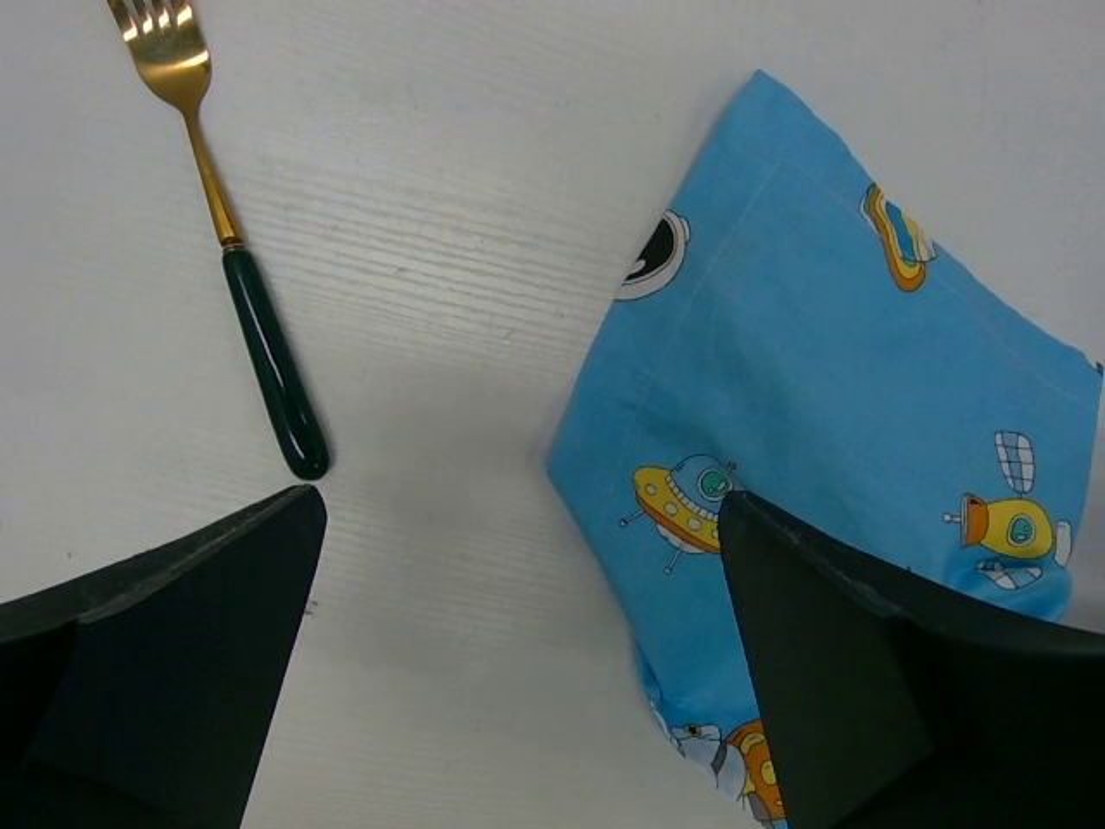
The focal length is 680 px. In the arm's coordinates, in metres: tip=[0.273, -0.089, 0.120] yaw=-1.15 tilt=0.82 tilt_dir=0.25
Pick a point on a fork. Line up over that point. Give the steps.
Fork: pixel (163, 35)
Going straight down, the gripper lands at: (484, 447)
Gap right in the image ≈ -0.108 m
Gap up in the image ≈ 0.141 m
Image right, in the arm's axes = (cos(yaw), sin(yaw)) = (cos(-1.15), sin(-1.15)) = (0.408, -0.913)
Image up, in the arm's axes = (-sin(yaw), cos(yaw)) = (0.913, 0.408)
Move = gap right × image right + gap up × image up = -0.108 × (0.408, -0.913) + 0.141 × (0.913, 0.408) = (0.085, 0.156) m
Goal = tip + move = (0.273, -0.089) + (0.085, 0.156) = (0.358, 0.067) m
Length of the move = √(0.085² + 0.156²) = 0.178 m
Lined up before the move (within 0.02 m)? 0.178 ≥ 0.02, so no
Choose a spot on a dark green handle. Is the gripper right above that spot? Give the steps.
Dark green handle: pixel (294, 418)
Going straight down, the gripper lands at: (484, 447)
Gap right in the image ≈ -0.067 m
Gap up in the image ≈ 0.012 m
Image right, in the arm's axes = (cos(yaw), sin(yaw)) = (cos(-1.15), sin(-1.15)) = (0.408, -0.913)
Image up, in the arm's axes = (-sin(yaw), cos(yaw)) = (0.913, 0.408)
Move = gap right × image right + gap up × image up = -0.067 × (0.408, -0.913) + 0.012 × (0.913, 0.408) = (-0.016, 0.066) m
Goal = tip + move = (0.273, -0.089) + (-0.016, 0.066) = (0.257, -0.023) m
Length of the move = √((-0.016)² + 0.066²) = 0.068 m
Lined up (within 0.02 m)? 0.068 ≥ 0.02, so no
